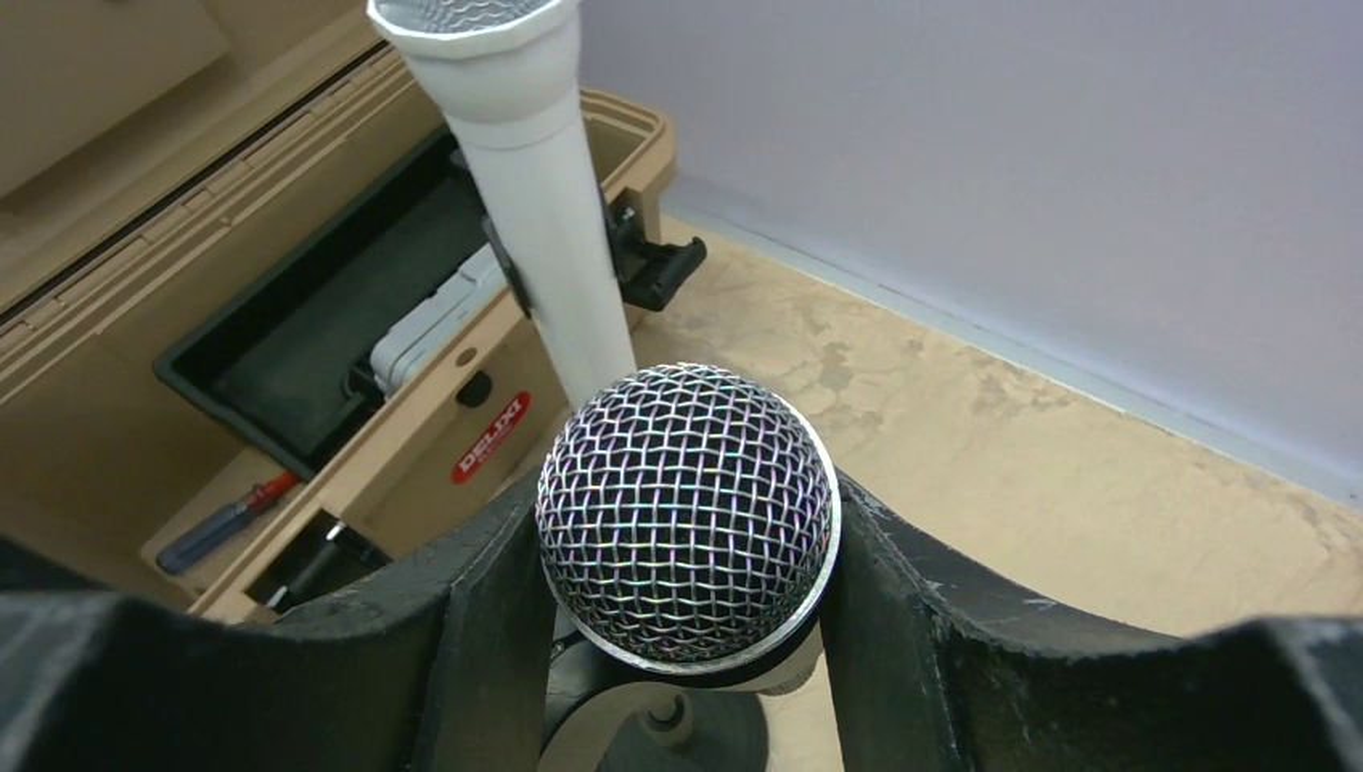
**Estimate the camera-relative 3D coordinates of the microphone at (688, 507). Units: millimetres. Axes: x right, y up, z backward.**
(-1, -17, -105)

